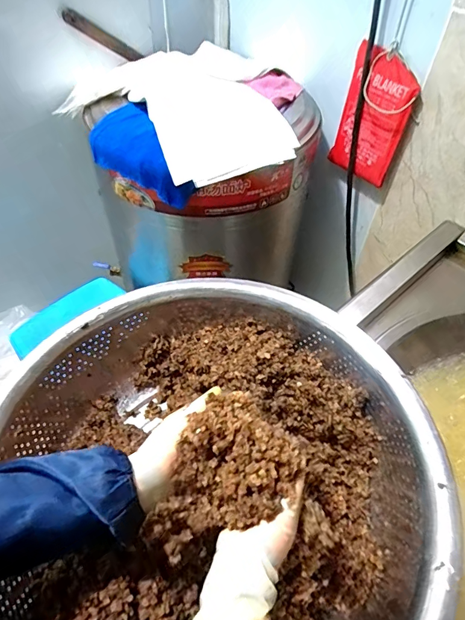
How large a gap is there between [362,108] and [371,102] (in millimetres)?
29

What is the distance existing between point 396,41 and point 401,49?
2.1cm

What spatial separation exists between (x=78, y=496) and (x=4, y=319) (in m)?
1.015

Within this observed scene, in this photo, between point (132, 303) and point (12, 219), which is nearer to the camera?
point (132, 303)

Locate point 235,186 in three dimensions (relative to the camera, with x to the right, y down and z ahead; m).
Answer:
(0.007, -0.272, 0.868)

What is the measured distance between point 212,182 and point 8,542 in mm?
702

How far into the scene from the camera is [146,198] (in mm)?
913

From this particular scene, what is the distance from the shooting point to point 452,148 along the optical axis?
3.097 feet

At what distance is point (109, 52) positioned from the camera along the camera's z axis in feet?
3.397

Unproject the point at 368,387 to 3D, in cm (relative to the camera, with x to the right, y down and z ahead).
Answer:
(20.0, 11.5, 57.6)

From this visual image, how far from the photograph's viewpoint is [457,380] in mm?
827

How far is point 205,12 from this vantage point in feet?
3.740

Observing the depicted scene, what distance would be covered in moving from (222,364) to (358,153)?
2.593 ft

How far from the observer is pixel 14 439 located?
0.520m

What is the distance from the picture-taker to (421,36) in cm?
86.6

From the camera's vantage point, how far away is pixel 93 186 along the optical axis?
1.183 meters

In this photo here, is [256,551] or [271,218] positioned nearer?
[256,551]

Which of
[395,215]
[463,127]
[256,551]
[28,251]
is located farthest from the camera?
[28,251]

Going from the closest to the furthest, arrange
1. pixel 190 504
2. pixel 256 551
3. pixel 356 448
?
pixel 256 551
pixel 190 504
pixel 356 448

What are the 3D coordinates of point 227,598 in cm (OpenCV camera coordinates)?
(-0.4, 24.7, 33.6)

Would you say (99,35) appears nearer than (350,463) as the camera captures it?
No

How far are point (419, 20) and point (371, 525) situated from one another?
100.7 centimetres

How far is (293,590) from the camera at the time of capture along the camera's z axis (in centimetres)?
49.4
